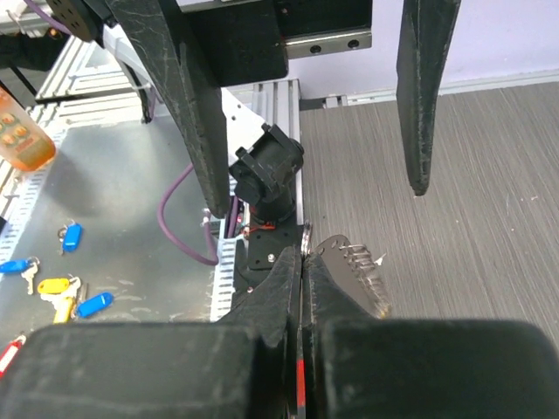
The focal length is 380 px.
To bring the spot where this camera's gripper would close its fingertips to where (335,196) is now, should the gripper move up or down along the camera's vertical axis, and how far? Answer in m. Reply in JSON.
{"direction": "up", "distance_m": 0.039}

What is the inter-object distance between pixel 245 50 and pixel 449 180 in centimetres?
46.2

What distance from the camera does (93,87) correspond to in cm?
85.6

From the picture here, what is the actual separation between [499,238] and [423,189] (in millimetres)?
406

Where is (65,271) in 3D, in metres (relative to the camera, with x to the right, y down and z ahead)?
(-0.318, 0.092, 0.586)

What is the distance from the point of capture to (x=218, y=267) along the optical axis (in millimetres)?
541

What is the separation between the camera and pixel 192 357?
0.033 metres

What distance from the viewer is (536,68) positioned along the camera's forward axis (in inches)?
27.84

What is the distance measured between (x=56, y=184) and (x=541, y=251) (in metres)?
0.779

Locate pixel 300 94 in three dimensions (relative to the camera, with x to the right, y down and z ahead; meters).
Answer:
(0.042, -0.225, 0.743)

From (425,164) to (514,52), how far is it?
714mm

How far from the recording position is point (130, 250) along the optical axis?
58.7 centimetres

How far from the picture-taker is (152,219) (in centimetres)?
61.4

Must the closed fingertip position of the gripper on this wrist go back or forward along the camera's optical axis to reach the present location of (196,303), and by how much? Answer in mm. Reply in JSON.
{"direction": "forward", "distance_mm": 366}

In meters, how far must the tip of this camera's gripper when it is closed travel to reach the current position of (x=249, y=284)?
0.378

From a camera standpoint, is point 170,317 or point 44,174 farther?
point 44,174

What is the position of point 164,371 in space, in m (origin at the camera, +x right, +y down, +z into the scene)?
(-0.010, 0.014, 0.033)

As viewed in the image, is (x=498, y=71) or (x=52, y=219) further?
(x=498, y=71)

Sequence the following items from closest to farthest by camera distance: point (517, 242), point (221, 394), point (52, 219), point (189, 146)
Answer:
point (221, 394), point (189, 146), point (517, 242), point (52, 219)

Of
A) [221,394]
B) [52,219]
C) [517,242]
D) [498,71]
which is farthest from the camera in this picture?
[498,71]

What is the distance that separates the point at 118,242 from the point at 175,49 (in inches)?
20.06

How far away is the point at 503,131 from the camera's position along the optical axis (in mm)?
589

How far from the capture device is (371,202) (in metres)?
0.558

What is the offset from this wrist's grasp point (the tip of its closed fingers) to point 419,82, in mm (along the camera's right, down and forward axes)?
(45, -69, -6)

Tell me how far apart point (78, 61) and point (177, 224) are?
0.594 metres

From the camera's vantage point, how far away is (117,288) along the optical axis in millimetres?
551

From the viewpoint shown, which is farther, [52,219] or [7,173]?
[7,173]
